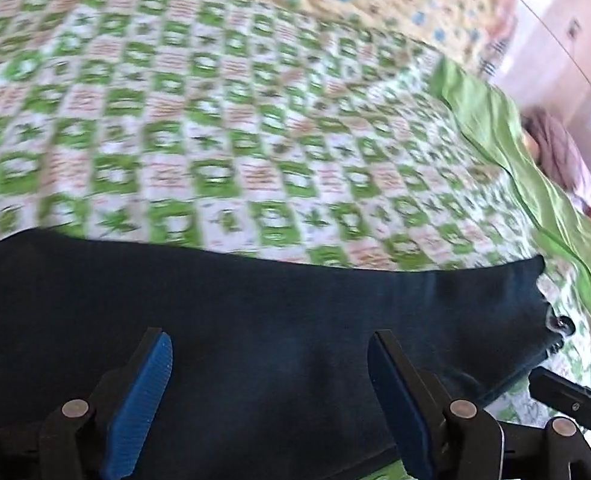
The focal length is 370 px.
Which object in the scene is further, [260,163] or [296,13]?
[296,13]

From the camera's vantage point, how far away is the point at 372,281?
11.02 inches

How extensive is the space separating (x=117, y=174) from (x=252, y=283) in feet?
0.433

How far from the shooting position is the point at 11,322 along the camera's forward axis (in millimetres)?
141

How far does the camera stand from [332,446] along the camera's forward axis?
0.185 meters

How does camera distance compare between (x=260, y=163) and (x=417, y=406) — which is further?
(x=260, y=163)

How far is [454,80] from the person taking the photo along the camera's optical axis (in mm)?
674

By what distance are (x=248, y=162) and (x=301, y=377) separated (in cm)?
19.5

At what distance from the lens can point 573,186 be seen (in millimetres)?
1254

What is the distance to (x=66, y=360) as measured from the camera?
0.147 m

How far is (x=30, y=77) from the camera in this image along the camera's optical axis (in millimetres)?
262

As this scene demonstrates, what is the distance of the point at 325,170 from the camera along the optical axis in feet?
1.213

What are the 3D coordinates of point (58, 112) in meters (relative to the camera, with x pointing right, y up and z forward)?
(-0.204, 0.112, 0.260)

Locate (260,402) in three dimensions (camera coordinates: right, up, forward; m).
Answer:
(-0.017, -0.087, 0.185)

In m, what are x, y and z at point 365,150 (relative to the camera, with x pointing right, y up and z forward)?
(0.085, 0.106, 0.431)

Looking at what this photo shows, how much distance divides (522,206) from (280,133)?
411 mm

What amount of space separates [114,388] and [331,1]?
665mm

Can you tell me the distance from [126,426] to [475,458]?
76mm

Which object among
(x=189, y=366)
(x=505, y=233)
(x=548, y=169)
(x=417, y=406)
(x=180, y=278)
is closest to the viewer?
(x=417, y=406)

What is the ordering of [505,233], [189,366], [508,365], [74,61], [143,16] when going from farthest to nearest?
[505,233] > [143,16] > [74,61] > [508,365] > [189,366]

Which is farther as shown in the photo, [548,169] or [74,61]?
[548,169]

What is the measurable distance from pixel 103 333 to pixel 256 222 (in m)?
0.151

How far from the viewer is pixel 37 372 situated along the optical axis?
5.32 inches
